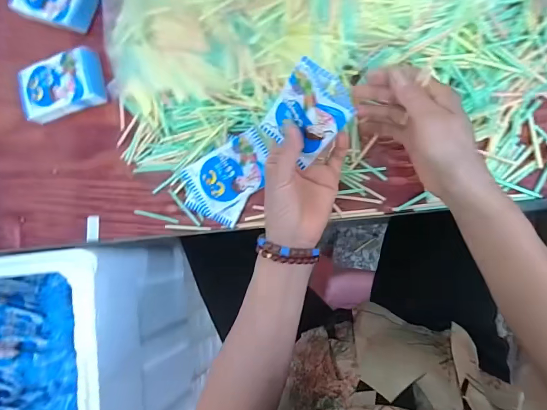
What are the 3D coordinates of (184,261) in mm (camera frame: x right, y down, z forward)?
(-164, 107, 674)

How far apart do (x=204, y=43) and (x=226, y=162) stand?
0.140 metres

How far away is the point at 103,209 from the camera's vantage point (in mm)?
501

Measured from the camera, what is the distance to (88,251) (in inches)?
18.69

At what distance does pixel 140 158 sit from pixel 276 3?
0.835 feet

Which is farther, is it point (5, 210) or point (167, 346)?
point (167, 346)

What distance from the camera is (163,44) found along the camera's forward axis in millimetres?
430

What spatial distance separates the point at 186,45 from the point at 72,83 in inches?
7.08

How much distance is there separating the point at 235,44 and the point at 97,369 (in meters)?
0.432

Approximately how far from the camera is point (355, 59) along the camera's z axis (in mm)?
401

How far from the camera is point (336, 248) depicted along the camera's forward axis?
101.4 centimetres

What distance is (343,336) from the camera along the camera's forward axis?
1.395 ft

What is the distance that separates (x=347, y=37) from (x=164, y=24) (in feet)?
0.702

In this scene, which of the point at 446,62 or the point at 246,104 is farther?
the point at 246,104

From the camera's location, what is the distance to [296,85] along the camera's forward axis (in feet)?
1.012

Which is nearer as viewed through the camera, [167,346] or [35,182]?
[35,182]

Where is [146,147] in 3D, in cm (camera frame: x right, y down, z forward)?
(-16.4, -7.5, 48.0)

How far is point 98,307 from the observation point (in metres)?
0.467

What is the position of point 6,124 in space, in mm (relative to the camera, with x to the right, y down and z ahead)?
(-387, -118, 553)

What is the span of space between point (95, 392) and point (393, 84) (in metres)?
0.494

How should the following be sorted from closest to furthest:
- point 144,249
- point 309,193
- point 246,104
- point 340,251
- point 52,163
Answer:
point 309,193 < point 246,104 < point 52,163 < point 144,249 < point 340,251

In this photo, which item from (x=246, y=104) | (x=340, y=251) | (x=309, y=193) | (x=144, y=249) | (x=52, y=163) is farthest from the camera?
(x=340, y=251)

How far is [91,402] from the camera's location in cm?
44.9
